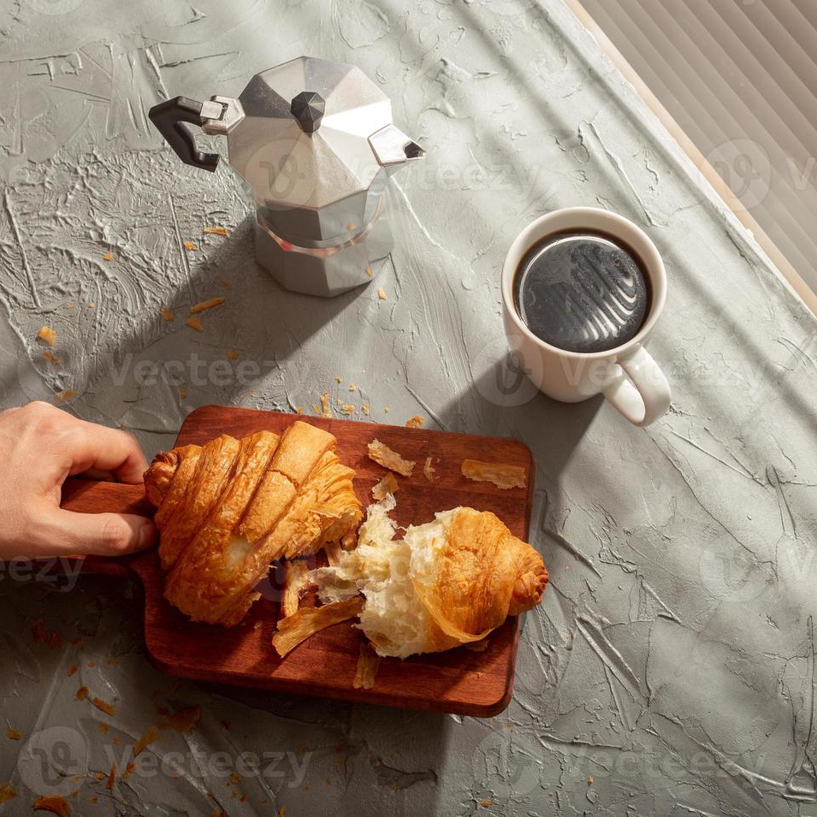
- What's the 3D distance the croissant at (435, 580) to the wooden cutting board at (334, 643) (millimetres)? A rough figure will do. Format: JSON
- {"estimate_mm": 60}
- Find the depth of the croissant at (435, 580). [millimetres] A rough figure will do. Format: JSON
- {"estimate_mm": 495}
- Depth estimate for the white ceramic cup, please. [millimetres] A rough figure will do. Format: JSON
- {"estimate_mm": 521}
